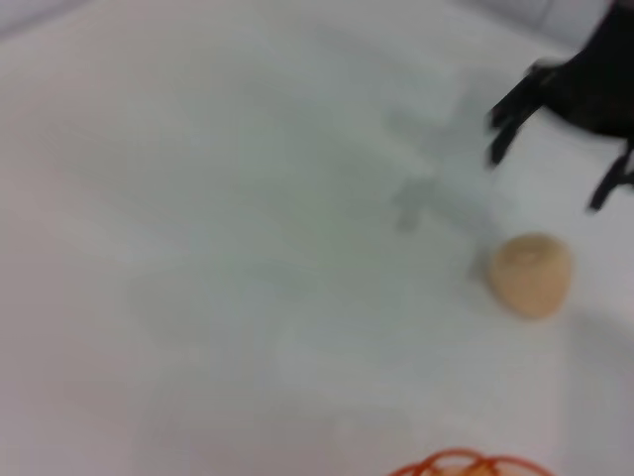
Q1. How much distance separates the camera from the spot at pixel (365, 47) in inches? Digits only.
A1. 25.7

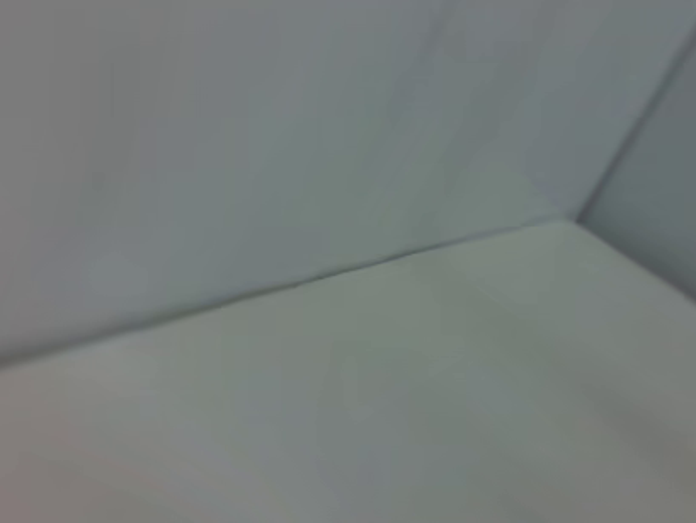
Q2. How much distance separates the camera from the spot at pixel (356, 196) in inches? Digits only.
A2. 22.4

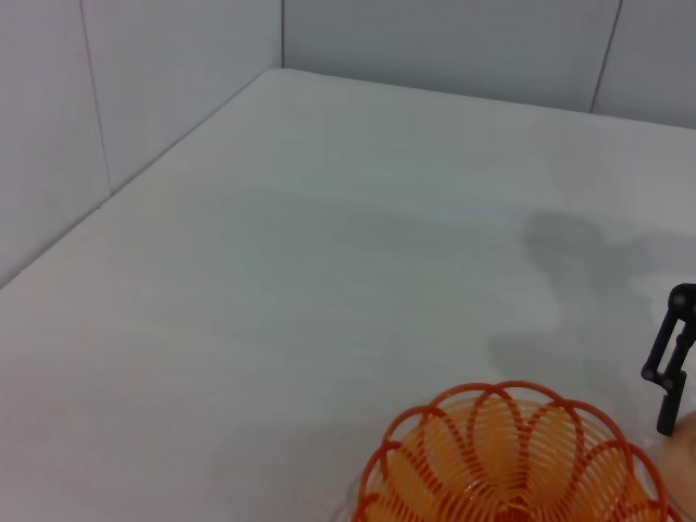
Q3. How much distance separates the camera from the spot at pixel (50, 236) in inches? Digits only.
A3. 19.1

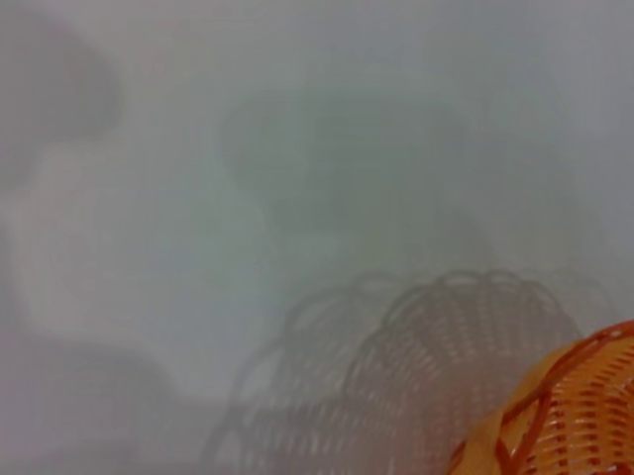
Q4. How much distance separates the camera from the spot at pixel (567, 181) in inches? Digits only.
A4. 12.4

